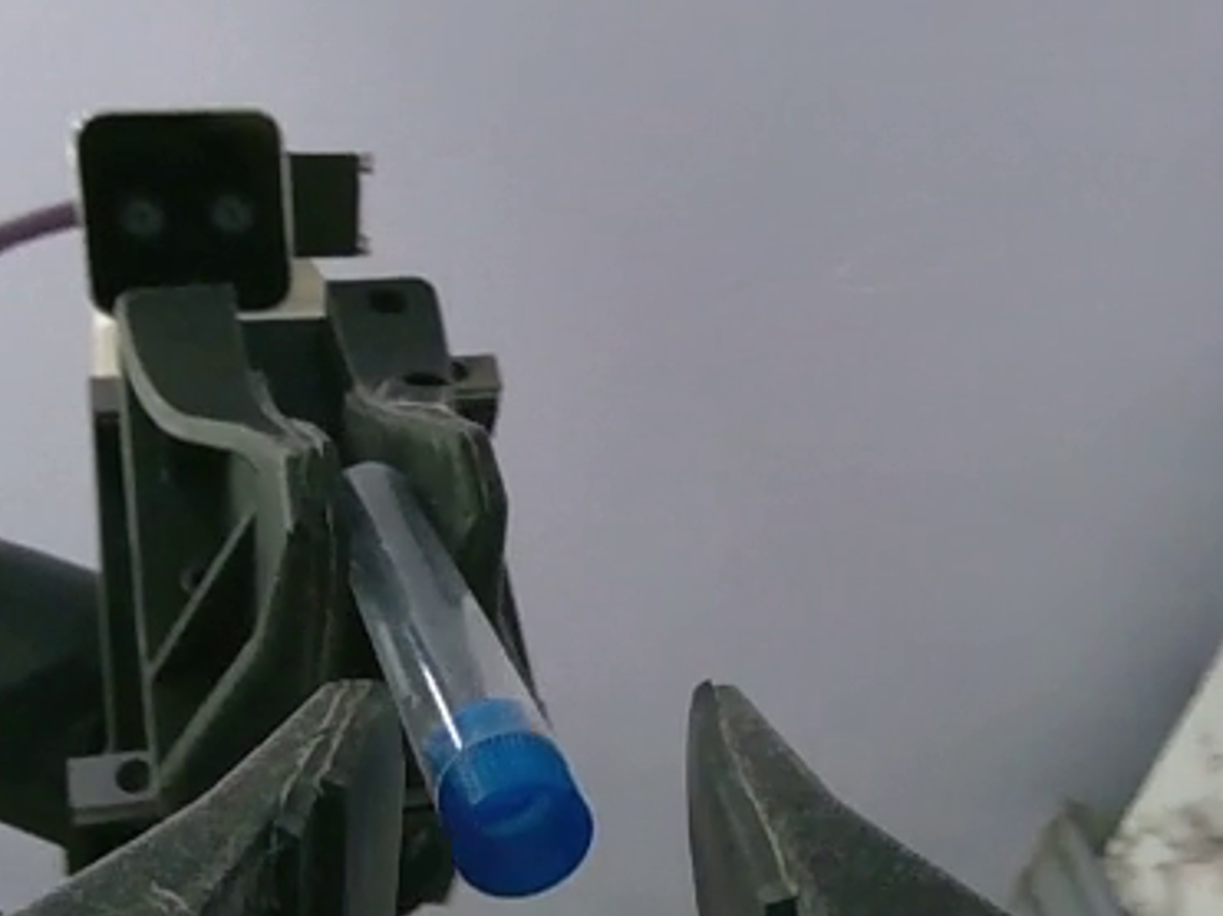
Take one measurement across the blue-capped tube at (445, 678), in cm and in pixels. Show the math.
True size ≈ 1.2 cm
Edges: (393, 700), (506, 655)
Apparent size = sqrt((506 - 393)^2 + (700 - 655)^2) = 122 px
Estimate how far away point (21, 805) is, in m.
0.32
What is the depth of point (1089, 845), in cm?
67.4
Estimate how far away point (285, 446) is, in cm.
18.0
